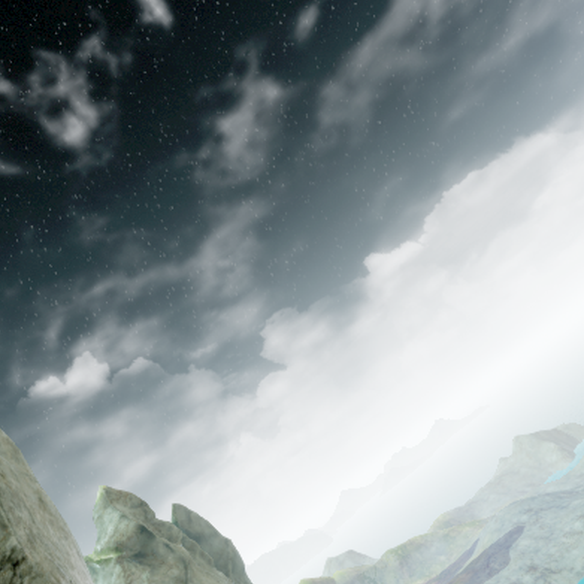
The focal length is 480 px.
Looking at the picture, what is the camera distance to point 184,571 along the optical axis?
53.1 meters

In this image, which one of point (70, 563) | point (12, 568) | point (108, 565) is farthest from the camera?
point (108, 565)

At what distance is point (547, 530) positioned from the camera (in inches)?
2104

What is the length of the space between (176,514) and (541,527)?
44.1m

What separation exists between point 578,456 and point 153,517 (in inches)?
2645

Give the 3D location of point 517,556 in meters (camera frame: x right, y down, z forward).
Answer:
(21.56, 25.56, 51.89)

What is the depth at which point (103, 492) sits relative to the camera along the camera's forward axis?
60.5 meters

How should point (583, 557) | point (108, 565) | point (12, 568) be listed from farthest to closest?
point (108, 565) → point (583, 557) → point (12, 568)

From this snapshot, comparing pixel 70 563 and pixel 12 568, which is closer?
pixel 12 568

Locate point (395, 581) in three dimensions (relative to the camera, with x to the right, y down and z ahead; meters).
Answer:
(13.45, 39.55, 71.70)

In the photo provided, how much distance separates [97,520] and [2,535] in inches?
2142

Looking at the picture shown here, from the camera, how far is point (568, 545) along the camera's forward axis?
49610 mm

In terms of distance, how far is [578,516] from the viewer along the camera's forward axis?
52.6 metres

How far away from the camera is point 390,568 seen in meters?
73.6

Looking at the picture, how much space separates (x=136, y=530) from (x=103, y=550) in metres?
4.36

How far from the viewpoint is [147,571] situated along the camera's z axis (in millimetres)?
52327

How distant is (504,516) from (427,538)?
1870cm

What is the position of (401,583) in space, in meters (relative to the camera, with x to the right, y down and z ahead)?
(14.15, 39.41, 71.19)

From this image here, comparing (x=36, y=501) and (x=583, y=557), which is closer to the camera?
(x=36, y=501)

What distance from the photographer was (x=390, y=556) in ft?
246

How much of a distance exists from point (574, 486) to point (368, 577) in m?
30.8

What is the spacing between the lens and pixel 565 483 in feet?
232
